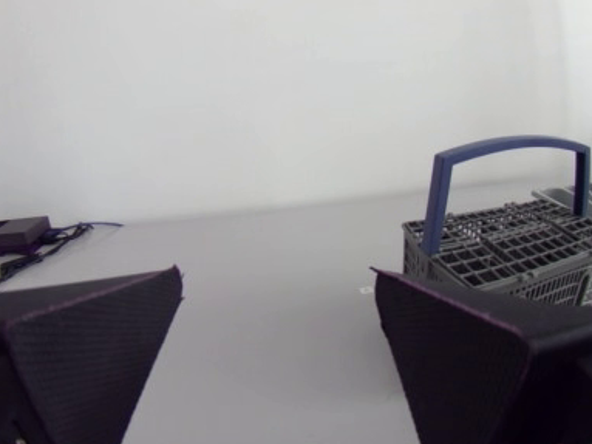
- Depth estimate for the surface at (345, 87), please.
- The depth at the surface at (345, 87) is 74.3 centimeters.
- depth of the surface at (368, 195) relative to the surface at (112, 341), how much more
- The range offset of the surface at (368, 195) beyond the surface at (112, 341) is 77.6 centimeters.
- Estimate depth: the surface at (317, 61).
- Measured from the camera, the surface at (317, 61) is 71.5 centimeters away.
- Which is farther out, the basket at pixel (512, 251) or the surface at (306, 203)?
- Of the two, the basket at pixel (512, 251) and the surface at (306, 203), the farther is the surface at (306, 203).
